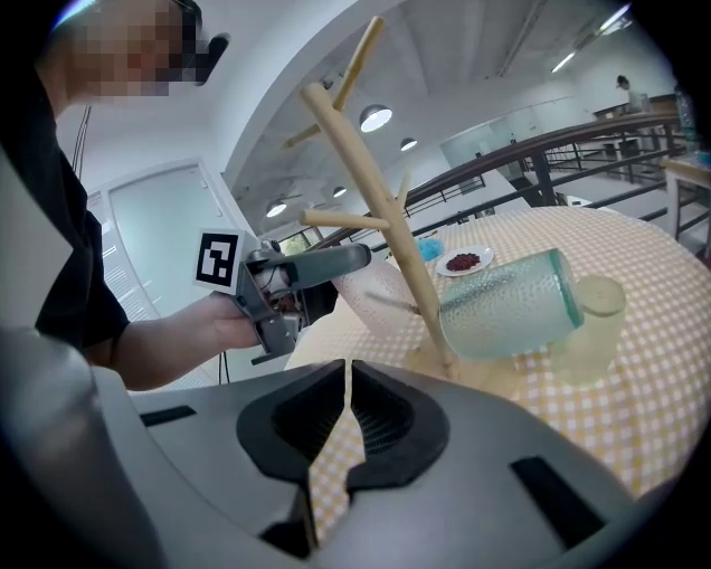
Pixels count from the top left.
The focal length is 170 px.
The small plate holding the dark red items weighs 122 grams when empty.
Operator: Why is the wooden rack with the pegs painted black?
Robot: It isn't black; it's light, natural-coloured wood.
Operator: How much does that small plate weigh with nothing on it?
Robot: 122 grams.
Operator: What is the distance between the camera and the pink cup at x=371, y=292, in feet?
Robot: About 0.6 feet from the camera.
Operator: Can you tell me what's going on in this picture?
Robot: A wrist or hand-held gripper camera looks over a round table with a checked cloth, where textured cups are around a wooden peg stand and a person in a dark top works another gripper device.
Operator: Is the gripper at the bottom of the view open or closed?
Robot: Its black jaws look closed or nearly closed, with nothing held between them.
